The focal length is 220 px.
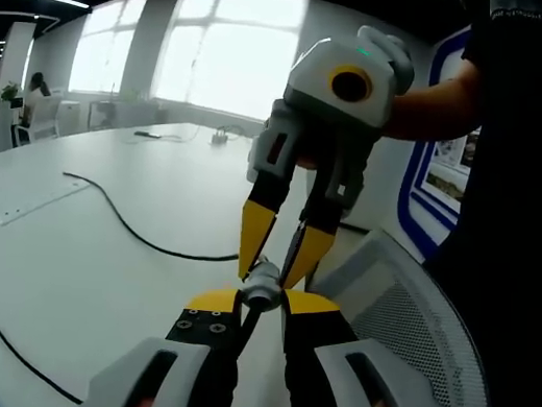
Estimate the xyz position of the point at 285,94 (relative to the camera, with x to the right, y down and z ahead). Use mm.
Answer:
(12, -85, 157)

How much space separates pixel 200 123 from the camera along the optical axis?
8.111ft

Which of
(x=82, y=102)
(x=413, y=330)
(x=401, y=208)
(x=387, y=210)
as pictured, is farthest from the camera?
(x=82, y=102)

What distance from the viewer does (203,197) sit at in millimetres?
605

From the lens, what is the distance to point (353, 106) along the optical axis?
5.28 inches

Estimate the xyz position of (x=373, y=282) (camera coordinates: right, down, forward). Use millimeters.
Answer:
(150, 115, 282)

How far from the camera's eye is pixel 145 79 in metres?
2.341

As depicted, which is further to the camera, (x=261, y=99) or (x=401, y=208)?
(x=261, y=99)

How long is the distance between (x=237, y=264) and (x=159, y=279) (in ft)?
0.472

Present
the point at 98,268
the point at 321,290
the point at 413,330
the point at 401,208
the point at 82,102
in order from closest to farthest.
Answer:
the point at 413,330, the point at 98,268, the point at 321,290, the point at 401,208, the point at 82,102

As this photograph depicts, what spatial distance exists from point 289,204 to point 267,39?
2239 millimetres

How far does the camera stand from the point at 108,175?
1.756ft

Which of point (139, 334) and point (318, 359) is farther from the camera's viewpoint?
point (139, 334)

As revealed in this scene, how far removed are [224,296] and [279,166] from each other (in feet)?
0.307

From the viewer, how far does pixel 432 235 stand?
4.747ft

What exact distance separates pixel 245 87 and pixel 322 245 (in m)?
2.512

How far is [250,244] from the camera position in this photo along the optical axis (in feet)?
0.460

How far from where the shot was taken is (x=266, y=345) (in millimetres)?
249

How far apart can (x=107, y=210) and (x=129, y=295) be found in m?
0.249

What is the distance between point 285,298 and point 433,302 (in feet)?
0.668

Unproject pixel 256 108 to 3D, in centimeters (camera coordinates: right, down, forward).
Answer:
(-15.1, -106.4, 230.1)

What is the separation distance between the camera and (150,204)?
481 mm

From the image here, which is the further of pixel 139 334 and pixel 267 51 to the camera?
pixel 267 51
